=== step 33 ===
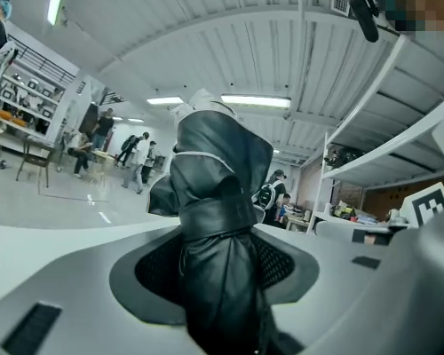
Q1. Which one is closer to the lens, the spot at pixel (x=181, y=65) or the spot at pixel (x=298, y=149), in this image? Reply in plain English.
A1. Should be the spot at pixel (x=181, y=65).

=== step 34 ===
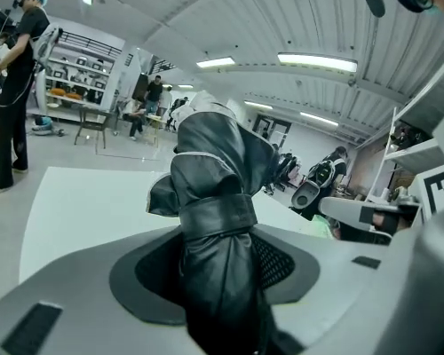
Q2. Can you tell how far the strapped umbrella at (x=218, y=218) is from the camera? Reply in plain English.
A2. About 0.08 metres from the camera.

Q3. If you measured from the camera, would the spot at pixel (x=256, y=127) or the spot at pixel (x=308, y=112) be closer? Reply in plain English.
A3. The spot at pixel (x=308, y=112) is nearer.

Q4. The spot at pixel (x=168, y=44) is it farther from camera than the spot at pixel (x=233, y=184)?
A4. Yes

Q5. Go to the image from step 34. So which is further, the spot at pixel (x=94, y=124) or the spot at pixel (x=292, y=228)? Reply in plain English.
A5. That would be the spot at pixel (x=94, y=124).

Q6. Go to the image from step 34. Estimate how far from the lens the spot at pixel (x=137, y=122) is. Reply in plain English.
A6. It's about 2.82 metres away.

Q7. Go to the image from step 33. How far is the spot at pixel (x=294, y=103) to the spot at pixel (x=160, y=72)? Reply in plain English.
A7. I'd say 2.92 metres.

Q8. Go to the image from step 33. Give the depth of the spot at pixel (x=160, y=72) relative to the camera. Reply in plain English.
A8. 2.22 metres, roughly.

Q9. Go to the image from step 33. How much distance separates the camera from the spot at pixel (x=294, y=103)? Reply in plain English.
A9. 2.23 metres.

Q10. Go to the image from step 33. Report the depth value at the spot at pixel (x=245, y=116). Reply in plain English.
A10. 3.36 metres.

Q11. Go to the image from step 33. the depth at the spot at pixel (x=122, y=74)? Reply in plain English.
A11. The camera is 2.39 metres from the spot at pixel (x=122, y=74).

